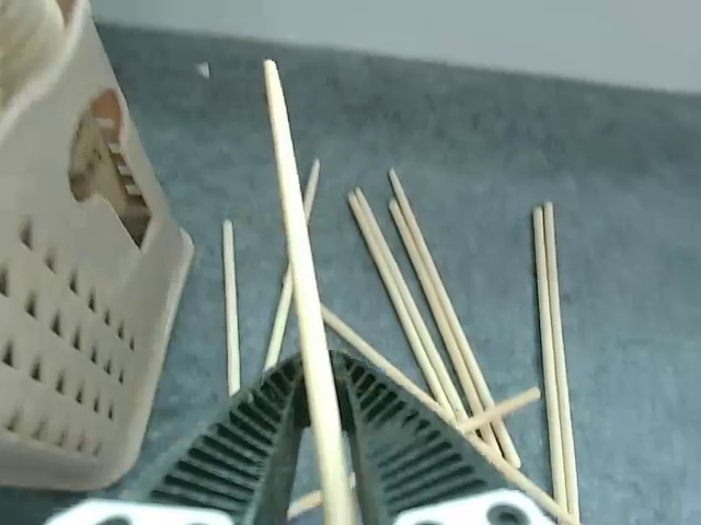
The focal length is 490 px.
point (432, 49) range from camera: 15.2 inches
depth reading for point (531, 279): 11.7 inches
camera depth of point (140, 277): 9.3 inches
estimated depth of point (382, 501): 3.2 inches
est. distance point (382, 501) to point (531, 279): 9.4 inches
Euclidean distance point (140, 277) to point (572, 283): 9.4 inches
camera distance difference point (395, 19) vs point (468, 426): 4.7 inches
